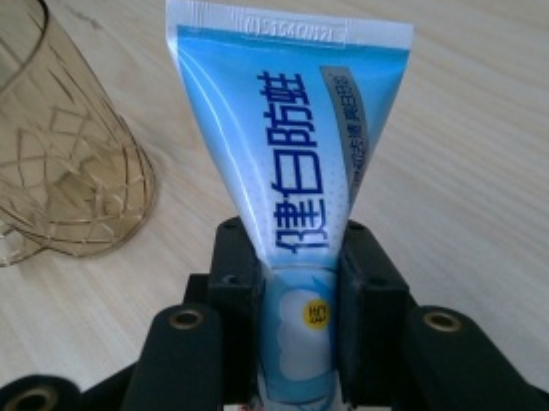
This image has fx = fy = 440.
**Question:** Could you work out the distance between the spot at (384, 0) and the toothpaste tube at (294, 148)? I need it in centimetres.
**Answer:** 21.9

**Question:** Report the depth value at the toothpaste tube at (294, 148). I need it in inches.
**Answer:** 3.6

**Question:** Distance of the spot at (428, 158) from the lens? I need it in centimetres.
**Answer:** 20.9

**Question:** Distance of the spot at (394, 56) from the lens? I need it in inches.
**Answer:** 4.2

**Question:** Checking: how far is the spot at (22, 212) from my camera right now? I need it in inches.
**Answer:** 6.9

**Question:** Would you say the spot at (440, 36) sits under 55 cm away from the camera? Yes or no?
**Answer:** yes

